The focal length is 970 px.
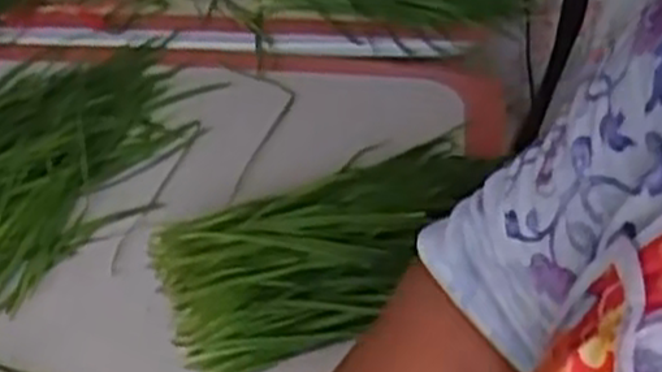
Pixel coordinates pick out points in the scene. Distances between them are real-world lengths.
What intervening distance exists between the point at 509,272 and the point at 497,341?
0.03m

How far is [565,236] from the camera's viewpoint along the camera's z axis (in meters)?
0.32

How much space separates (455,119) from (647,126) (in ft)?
2.27

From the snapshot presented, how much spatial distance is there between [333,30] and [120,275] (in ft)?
1.31

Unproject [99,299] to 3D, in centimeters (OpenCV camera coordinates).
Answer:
(-18.4, 9.1, 76.4)

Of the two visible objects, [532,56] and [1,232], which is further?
[532,56]

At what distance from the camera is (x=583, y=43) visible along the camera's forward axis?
1.43 metres

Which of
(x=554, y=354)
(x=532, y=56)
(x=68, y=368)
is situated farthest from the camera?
(x=532, y=56)

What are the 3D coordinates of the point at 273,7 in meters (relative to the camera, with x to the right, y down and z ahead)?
(-0.065, -0.202, 1.088)

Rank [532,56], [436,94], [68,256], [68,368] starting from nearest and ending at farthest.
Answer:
[68,368]
[68,256]
[436,94]
[532,56]

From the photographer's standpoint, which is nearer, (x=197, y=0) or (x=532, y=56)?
(x=197, y=0)

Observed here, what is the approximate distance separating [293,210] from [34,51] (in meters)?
0.46

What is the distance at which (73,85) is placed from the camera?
946mm

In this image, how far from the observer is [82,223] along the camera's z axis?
81.8cm

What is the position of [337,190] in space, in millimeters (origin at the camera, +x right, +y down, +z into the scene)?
(5, 3, 756)

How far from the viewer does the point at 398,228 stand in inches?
29.61

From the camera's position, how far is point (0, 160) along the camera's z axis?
842 mm

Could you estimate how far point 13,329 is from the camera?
73.2cm

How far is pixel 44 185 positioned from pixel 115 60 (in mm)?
233

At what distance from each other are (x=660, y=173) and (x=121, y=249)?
60.2 cm

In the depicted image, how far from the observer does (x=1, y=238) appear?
0.79m

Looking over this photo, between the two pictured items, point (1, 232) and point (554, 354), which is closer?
point (554, 354)

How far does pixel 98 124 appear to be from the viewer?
0.91 m
